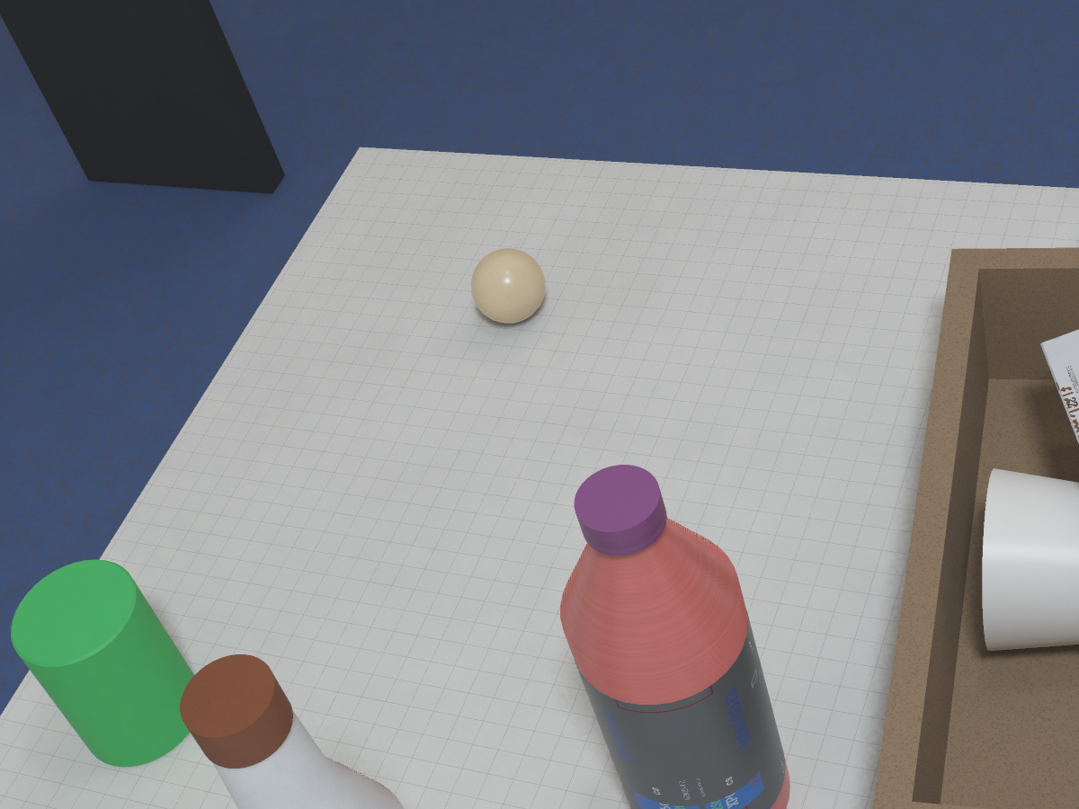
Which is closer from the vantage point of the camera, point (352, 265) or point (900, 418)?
point (900, 418)

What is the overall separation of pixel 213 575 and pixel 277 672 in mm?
77

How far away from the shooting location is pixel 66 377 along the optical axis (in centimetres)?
214.6

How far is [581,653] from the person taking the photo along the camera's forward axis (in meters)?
0.654

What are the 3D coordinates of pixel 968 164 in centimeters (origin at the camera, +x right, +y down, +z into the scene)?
(47.6, -26.6, 202.8)

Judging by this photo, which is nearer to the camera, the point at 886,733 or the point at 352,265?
the point at 886,733

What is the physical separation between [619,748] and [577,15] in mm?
1833

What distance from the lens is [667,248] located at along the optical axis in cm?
99.3

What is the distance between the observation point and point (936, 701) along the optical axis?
70.7 cm

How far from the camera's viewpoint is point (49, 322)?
2227 mm

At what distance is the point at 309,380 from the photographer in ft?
3.243

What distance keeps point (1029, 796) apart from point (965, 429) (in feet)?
0.516

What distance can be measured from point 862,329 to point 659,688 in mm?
325

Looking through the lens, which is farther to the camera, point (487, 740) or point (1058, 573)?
point (487, 740)

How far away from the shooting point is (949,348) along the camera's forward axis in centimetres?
79.1

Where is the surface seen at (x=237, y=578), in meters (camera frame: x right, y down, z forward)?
(-0.149, 0.086, 0.901)

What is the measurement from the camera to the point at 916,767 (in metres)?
0.658
